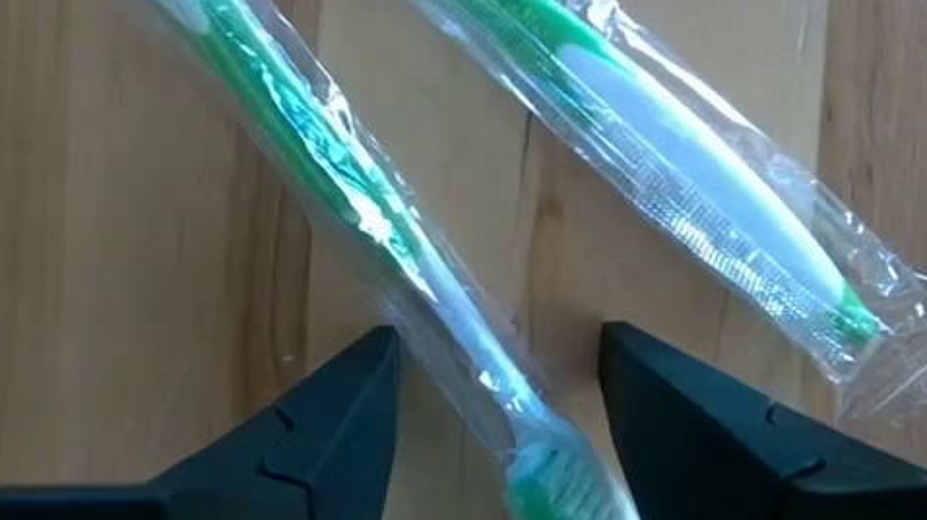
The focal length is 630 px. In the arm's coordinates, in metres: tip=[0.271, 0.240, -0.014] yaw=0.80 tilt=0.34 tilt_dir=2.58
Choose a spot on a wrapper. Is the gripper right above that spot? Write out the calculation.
Wrapper: pixel (889, 326)
Where the gripper would land: (512, 345)
Gap right in the picture ≈ 0.063 m
Gap up in the picture ≈ 0.004 m
Picture right, in the arm's axes = (cos(yaw), sin(yaw)) = (cos(0.80), sin(0.80)) = (0.697, 0.717)
Picture up, in the arm's axes = (-sin(yaw), cos(yaw)) = (-0.717, 0.697)
Move = gap right * picture right + gap up * picture up = 0.063 * (0.697, 0.717) + 0.004 * (-0.717, 0.697) = (0.041, 0.048) m
New position = tip + move = (0.271, 0.240) + (0.041, 0.048) = (0.312, 0.288) m
Length of the move = sqrt(0.041^2 + 0.048^2) = 0.063 m
Lined up (within 0.02 m)? 0.063 >= 0.02, so no
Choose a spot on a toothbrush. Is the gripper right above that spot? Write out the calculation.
Toothbrush: pixel (604, 92)
Where the gripper would land: (512, 345)
Gap right in the picture ≈ 0.014 m
Gap up in the picture ≈ 0.042 m
Picture right, in the arm's axes = (cos(yaw), sin(yaw)) = (cos(0.80), sin(0.80)) = (0.697, 0.717)
Picture up, in the arm's axes = (-sin(yaw), cos(yaw)) = (-0.717, 0.697)
Move = gap right * picture right + gap up * picture up = 0.014 * (0.697, 0.717) + 0.042 * (-0.717, 0.697) = (-0.020, 0.039) m
New position = tip + move = (0.271, 0.240) + (-0.020, 0.039) = (0.251, 0.279) m
Length of the move = sqrt((-0.020)^2 + 0.039^2) = 0.044 m
Lined up (within 0.02 m)? 0.044 >= 0.02, so no
